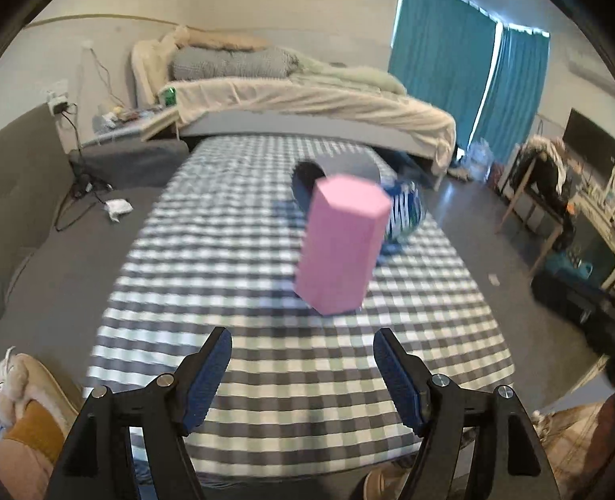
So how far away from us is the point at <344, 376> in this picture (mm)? Approximately 158 mm.
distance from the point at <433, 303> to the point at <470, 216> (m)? Approximately 1.742 m.
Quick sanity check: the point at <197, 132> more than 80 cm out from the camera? Yes.
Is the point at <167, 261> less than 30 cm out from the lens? Yes.
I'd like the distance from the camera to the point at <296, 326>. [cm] Approximately 18.6 cm.
